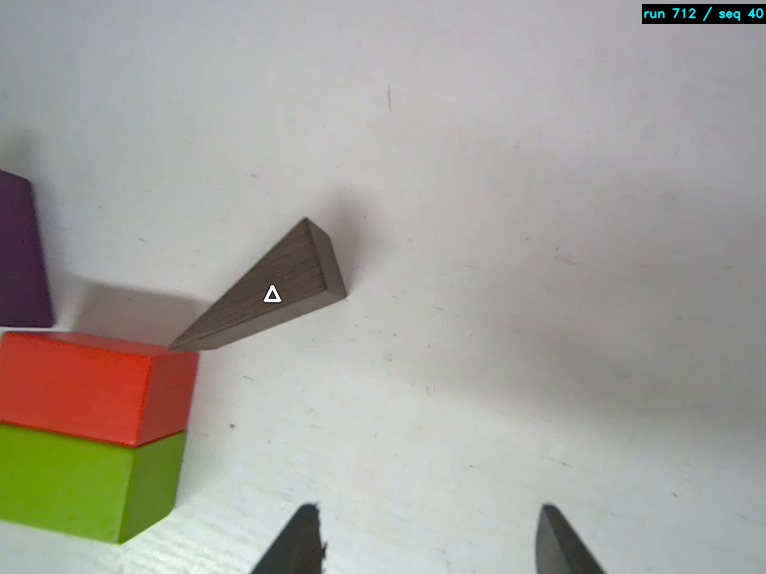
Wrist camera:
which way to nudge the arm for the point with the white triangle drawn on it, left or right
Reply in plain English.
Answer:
With respect to the fingers, the point with the white triangle drawn on it is located on the left.
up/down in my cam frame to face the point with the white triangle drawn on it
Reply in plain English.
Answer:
In the wrist camera image, pointing straight at the point with the white triangle drawn on it requires the gripper to move up.
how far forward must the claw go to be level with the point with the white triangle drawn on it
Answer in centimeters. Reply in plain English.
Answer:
The remaining forward travel before the fingers are even with the point with the white triangle drawn on it is 7.5 centimetres.
